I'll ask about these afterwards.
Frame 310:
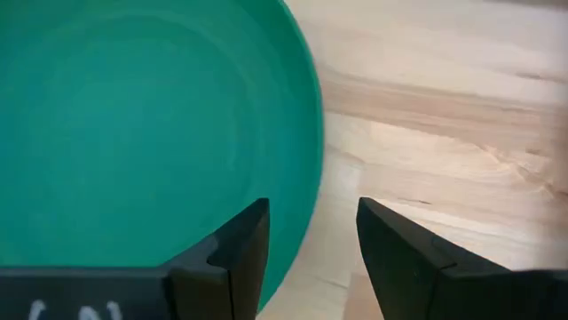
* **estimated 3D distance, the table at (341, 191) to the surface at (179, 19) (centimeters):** 15
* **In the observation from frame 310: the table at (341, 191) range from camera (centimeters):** 17
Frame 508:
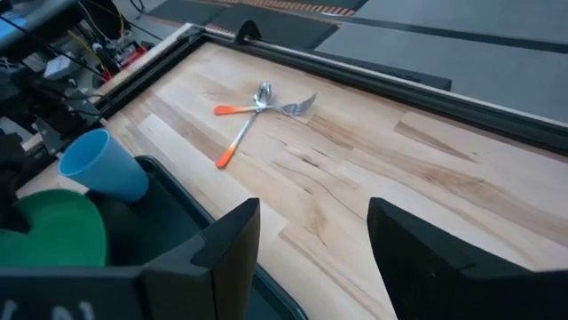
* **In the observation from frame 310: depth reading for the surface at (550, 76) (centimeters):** 17
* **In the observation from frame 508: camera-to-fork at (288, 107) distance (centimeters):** 47
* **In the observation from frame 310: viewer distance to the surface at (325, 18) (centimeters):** 18
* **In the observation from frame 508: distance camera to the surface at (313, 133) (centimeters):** 42
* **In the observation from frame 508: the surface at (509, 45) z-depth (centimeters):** 151
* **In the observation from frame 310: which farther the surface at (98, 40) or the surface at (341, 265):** surface at (98, 40)
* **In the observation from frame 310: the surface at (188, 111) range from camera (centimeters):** 18
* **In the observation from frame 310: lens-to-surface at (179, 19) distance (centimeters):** 18
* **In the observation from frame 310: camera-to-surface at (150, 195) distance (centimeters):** 18
